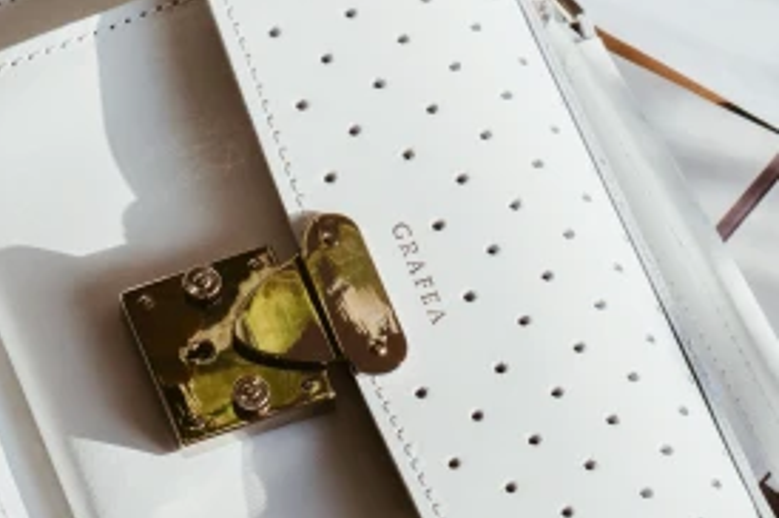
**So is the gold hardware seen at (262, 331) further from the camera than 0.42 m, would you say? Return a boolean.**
True

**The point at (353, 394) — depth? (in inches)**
It's 29.0 in away.

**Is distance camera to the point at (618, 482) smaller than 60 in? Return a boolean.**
True

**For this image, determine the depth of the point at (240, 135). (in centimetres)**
Its depth is about 75.8 cm.

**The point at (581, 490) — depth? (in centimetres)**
It's about 71.5 cm away.

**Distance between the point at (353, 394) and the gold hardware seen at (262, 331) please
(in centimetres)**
Around 2.7 cm.

